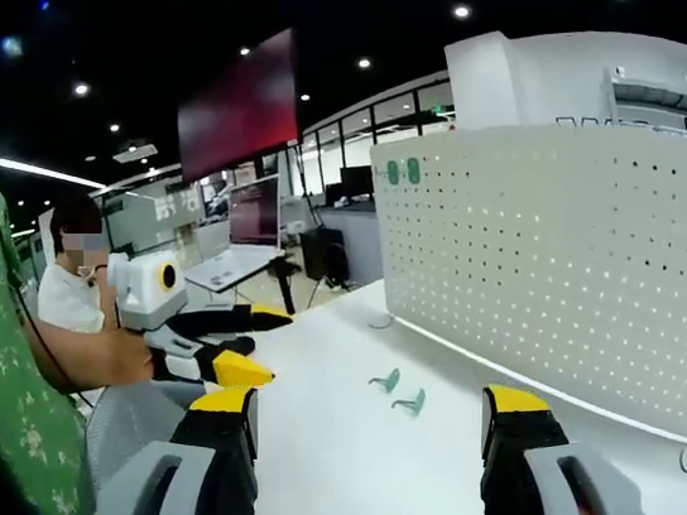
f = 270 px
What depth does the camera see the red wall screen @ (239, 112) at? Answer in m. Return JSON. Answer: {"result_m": 0.661}
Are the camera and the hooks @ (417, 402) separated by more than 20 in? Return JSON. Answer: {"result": false}
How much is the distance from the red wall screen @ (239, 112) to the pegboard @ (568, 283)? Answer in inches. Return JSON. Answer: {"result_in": 33.6}
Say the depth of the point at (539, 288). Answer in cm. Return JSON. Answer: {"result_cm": 27.4}
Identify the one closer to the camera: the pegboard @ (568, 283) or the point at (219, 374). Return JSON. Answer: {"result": "point at (219, 374)"}
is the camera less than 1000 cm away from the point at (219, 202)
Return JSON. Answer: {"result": true}
